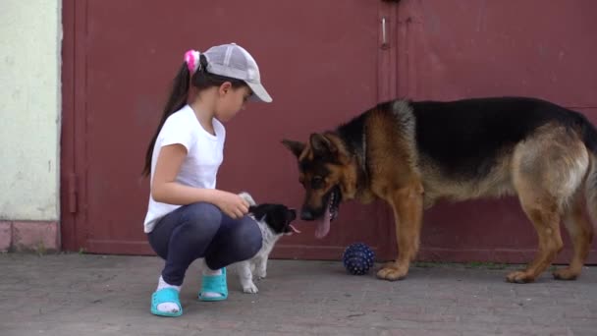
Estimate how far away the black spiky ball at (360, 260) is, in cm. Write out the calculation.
Opposite edges: (342, 258), (375, 258)
Physical size ≈ 23.0 cm
Apparent size = 375 - 342 = 33 px
Focal length ≈ 800 px
Distance from the camera = focal length · physical size / apparent size = 800 · 23.0 / 33 = 557.6 cm
